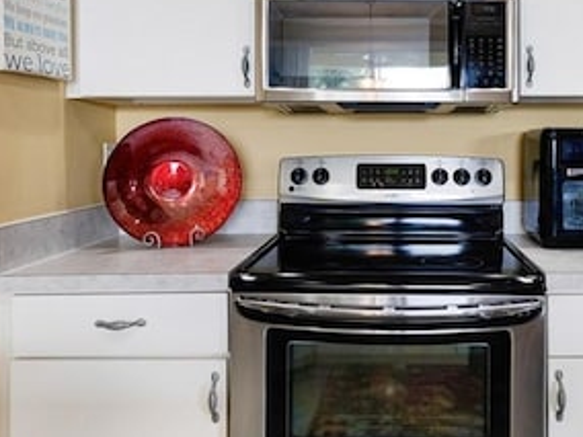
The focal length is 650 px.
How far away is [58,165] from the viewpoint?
1978 mm

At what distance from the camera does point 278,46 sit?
182 centimetres

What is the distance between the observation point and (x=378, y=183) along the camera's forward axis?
1.95 m

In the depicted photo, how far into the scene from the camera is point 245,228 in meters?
2.29

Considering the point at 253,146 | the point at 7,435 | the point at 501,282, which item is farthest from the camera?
the point at 253,146

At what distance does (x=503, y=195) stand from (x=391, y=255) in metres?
0.49

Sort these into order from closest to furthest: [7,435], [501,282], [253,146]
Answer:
[501,282] → [7,435] → [253,146]

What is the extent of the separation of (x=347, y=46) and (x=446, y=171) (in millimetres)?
488

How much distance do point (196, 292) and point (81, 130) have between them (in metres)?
0.78

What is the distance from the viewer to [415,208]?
1.94 metres

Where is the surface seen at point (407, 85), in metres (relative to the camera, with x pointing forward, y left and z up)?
(1.77, -0.33, 0.38)

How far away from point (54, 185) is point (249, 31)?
27.6 inches

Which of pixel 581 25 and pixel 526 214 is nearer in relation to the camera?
pixel 581 25

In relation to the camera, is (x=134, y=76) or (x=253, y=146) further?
(x=253, y=146)

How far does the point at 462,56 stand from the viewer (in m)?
1.71

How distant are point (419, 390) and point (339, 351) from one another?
0.21m

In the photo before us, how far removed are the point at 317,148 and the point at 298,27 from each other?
531 mm

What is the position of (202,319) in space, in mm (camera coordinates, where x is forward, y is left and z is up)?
(1633, 202, -233)

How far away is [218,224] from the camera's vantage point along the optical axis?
6.83 ft

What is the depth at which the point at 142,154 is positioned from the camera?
209 centimetres

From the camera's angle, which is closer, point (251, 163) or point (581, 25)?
point (581, 25)

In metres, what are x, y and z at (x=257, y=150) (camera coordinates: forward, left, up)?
(2.28, 0.11, 0.24)

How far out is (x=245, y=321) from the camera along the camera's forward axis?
160cm
